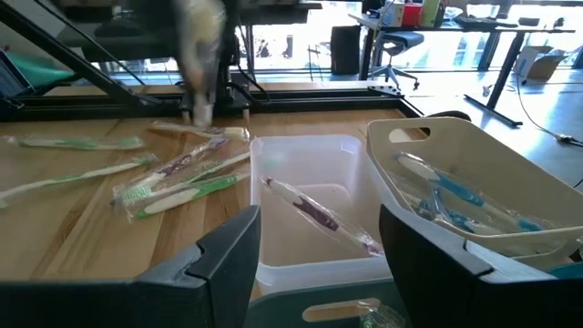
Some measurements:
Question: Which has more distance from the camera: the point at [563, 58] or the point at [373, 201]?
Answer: the point at [563, 58]

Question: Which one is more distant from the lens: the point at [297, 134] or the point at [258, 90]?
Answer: the point at [258, 90]

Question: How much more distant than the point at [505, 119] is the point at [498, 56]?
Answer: approximately 87.6 cm

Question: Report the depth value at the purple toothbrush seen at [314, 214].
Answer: approximately 29.9 cm

